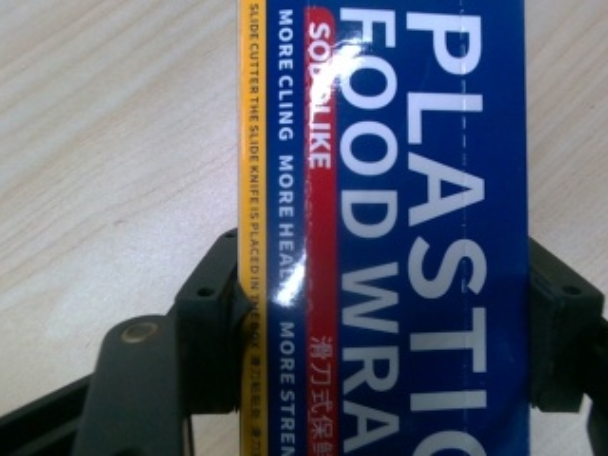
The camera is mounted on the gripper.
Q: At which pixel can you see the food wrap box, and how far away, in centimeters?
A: (384, 228), 6.3 cm
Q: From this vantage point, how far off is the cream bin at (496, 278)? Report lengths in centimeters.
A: Not in view
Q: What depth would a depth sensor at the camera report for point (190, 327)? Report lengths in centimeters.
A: 6.7
